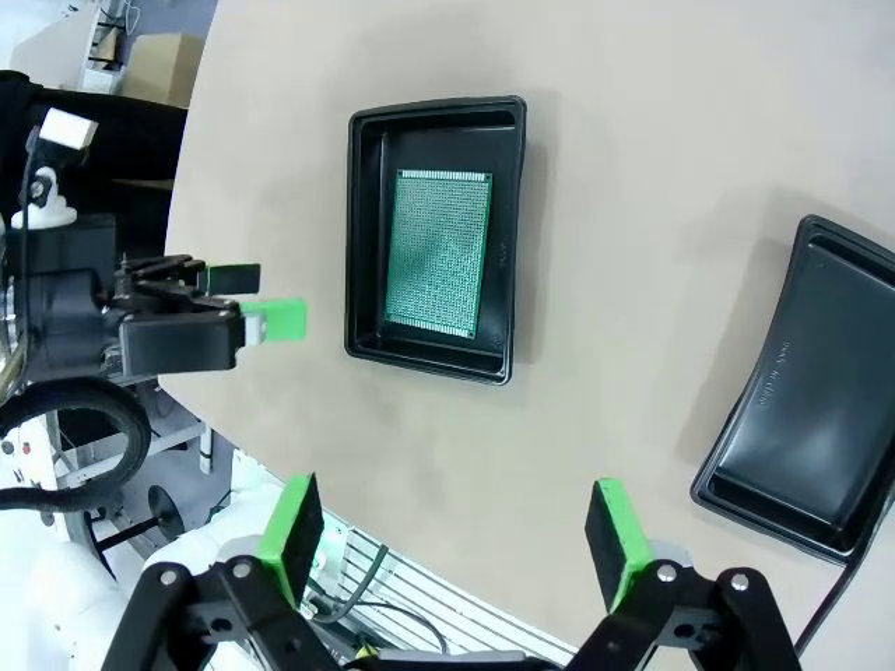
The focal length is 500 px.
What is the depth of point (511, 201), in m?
0.301
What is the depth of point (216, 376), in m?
0.519
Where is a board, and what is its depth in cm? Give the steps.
Location: (441, 252)
Endpoints: (429, 330), (445, 170)
Size in the image = √((445 - 429)² + (330 - 170)²) = 161 px
Actual size ≈ 12.1 cm
Depth = focal length · actual size / size in the image = 500 · 12.1 / 161 = 37.6 cm
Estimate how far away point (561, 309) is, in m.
0.334
